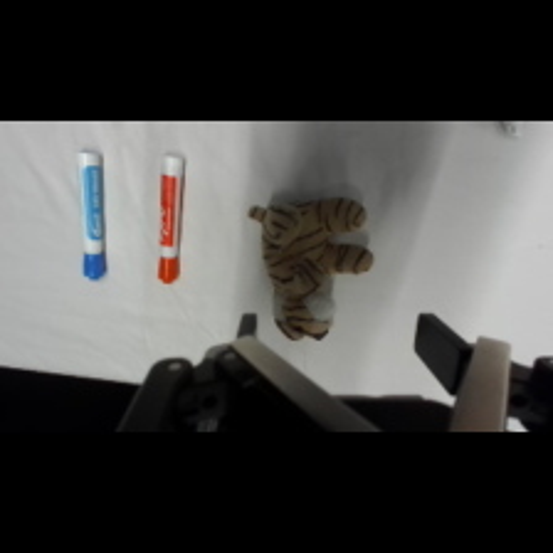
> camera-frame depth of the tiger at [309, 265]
0.253 metres
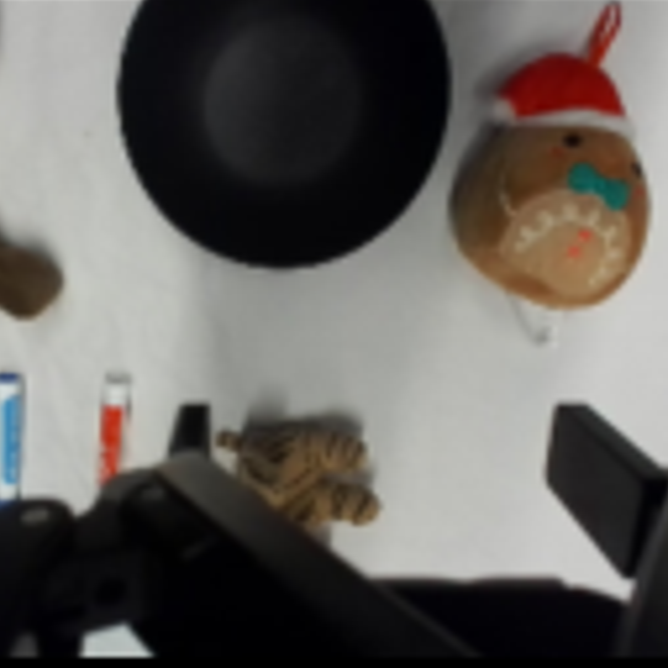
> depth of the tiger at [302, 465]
0.438 metres
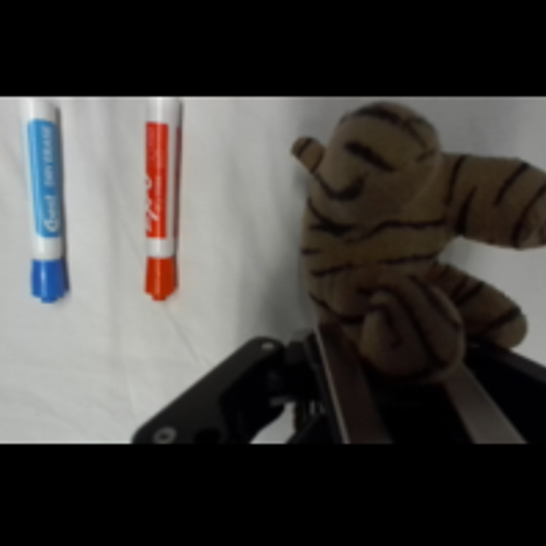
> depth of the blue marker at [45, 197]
0.205 metres
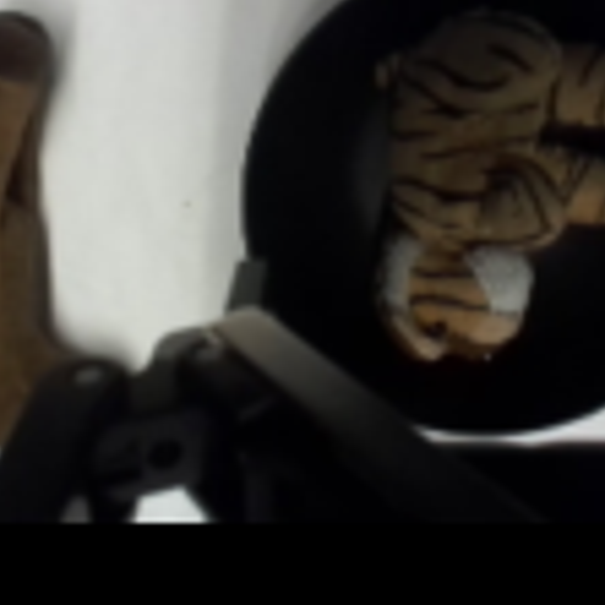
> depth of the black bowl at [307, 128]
0.239 metres
